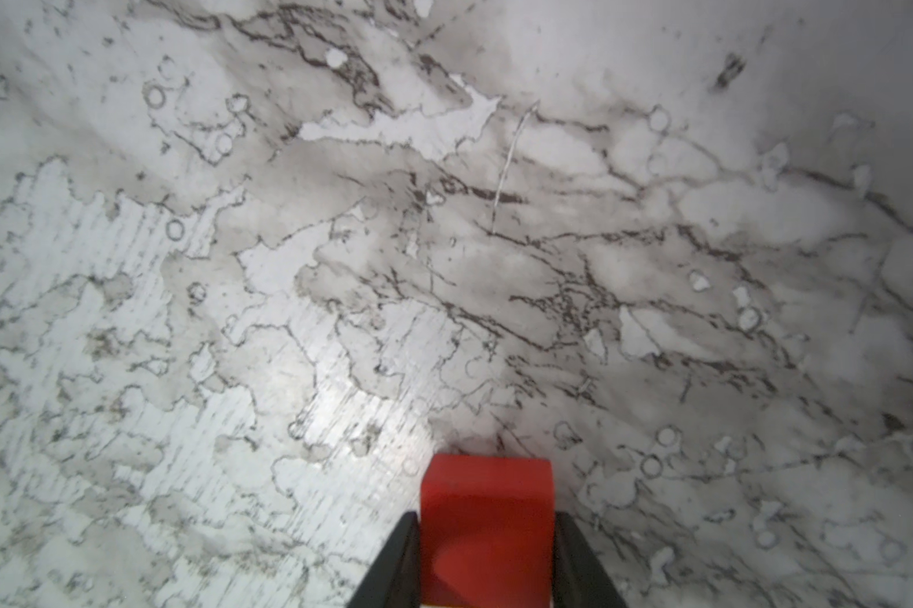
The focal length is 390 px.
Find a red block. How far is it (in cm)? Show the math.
Position in the image: (487, 500)
Edge pixels: (421, 531), (553, 538)
Span in the image = √((553 - 421)² + (538 - 531)²) = 132 px
Physical span ≈ 2.9 cm
Distance from the camera = focal length · physical span / span in the image = 390 · 2.9 / 132 = 8.6 cm
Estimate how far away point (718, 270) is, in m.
0.090
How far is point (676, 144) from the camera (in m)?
0.088
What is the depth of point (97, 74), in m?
0.098
